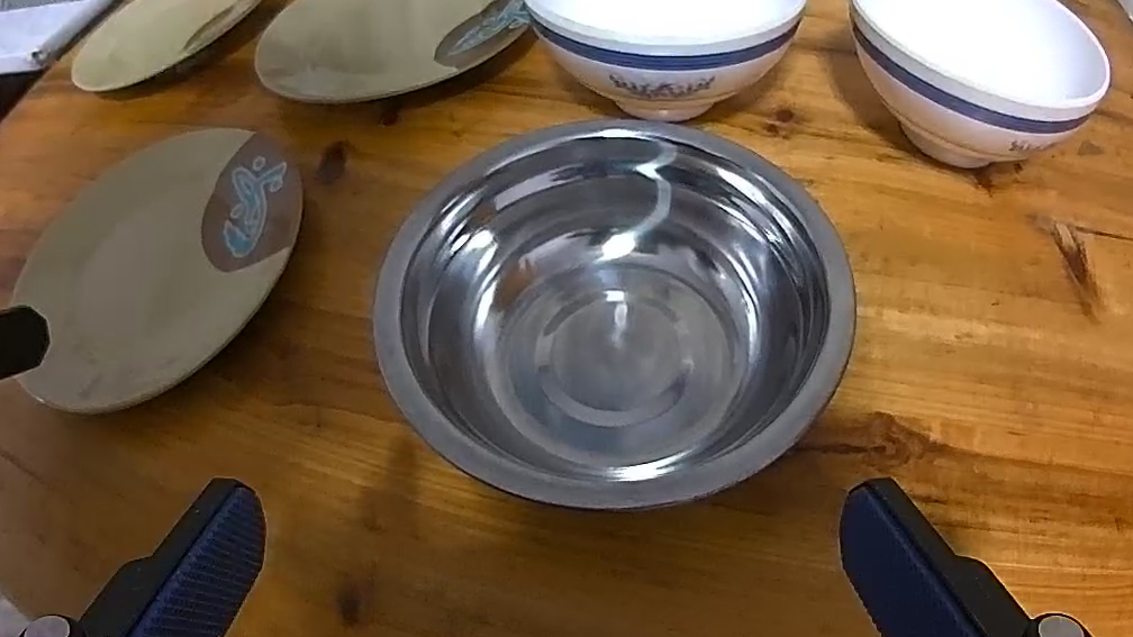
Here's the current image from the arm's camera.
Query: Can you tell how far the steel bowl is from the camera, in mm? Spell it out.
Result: Two hundred fifteen millimetres.
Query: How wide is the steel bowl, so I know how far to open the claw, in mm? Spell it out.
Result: One hundred twenty-five millimetres.
